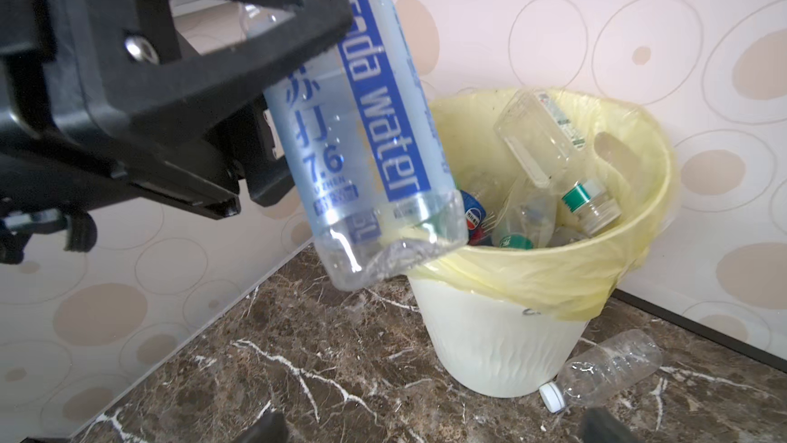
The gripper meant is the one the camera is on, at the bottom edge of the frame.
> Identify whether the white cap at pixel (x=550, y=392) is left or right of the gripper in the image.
Right.
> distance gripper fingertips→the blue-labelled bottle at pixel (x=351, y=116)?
3.9 inches.
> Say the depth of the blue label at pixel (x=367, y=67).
4.2 inches.
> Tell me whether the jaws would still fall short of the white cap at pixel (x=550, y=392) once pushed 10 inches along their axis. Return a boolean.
False
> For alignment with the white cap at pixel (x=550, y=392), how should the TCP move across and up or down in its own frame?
6.1 inches to the right and 9.5 inches down.
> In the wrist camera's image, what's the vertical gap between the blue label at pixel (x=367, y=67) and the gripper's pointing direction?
3.7 inches up.
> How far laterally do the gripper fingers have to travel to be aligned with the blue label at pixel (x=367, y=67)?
0.9 inches to the left.
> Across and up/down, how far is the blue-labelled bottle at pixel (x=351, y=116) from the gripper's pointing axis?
1.1 inches to the left and 3.1 inches up.
